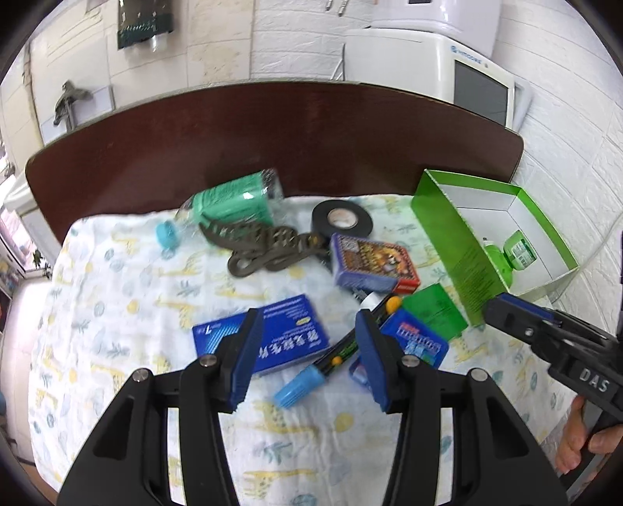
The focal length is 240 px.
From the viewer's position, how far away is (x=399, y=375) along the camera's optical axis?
0.070 meters

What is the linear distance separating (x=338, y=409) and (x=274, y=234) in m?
0.170

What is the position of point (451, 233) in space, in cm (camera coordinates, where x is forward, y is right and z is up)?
(25.1, 16.2, 2.7)

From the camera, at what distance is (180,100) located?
171 millimetres

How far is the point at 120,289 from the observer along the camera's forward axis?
207mm

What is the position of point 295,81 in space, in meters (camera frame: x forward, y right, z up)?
(0.187, -0.018, 0.169)

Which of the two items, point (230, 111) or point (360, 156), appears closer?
point (230, 111)

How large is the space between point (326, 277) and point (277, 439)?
0.530ft

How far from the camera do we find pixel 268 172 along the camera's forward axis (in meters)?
0.233

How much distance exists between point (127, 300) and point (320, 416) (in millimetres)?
226

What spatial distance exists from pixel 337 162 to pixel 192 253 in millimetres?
200

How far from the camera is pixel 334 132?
238 millimetres

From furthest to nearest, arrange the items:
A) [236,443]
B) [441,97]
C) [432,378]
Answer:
[441,97] > [236,443] > [432,378]

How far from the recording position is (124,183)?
0.213 m

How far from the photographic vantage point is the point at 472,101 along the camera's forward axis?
0.258 m

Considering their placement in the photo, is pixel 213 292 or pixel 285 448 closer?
pixel 285 448

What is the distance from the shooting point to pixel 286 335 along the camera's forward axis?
0.184 m
